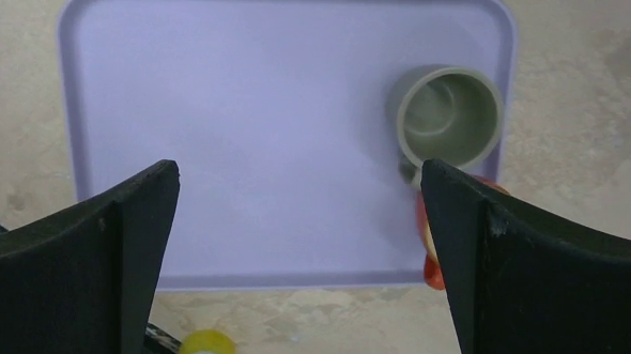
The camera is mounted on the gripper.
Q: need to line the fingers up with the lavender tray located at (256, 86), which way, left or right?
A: Easy: left.
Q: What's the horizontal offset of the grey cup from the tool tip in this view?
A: 104 millimeters to the right, more or less.
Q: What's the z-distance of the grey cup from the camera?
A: I'd say 298 millimeters.
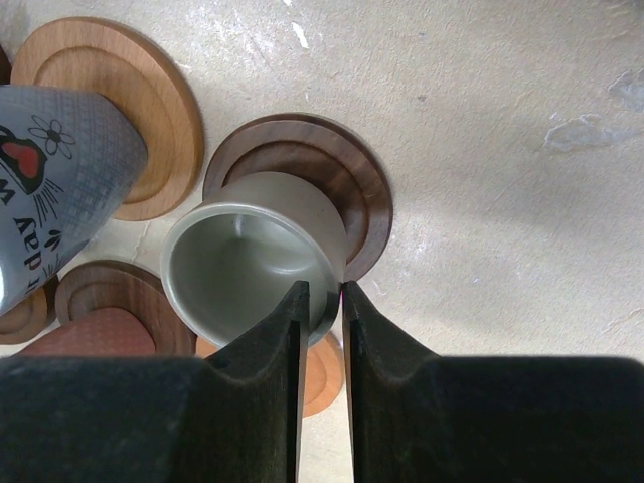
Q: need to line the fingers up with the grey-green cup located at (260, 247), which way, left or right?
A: Easy: left.
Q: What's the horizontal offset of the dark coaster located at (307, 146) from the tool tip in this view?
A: 8 millimeters to the left, more or less.
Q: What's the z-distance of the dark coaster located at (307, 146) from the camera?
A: I'd say 167 millimeters.
